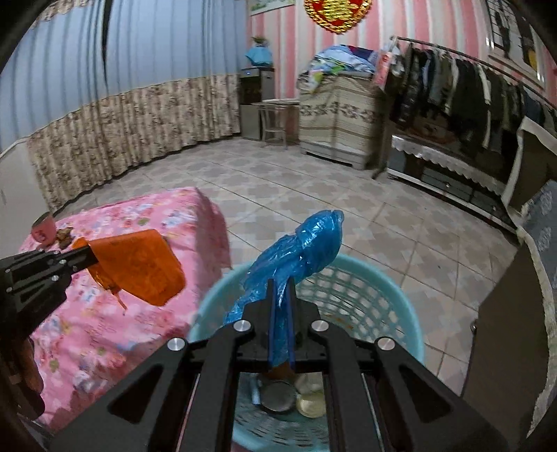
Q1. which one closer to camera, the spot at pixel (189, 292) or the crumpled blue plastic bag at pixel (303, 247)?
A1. The crumpled blue plastic bag at pixel (303, 247).

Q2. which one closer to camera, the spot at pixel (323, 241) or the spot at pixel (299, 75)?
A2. The spot at pixel (323, 241).

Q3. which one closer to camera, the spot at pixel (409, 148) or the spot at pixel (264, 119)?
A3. The spot at pixel (409, 148).

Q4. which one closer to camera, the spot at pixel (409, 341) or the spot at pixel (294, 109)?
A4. The spot at pixel (409, 341).

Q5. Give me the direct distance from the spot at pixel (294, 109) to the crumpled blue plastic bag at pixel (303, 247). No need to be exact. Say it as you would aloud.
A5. Two hundred sixty centimetres.

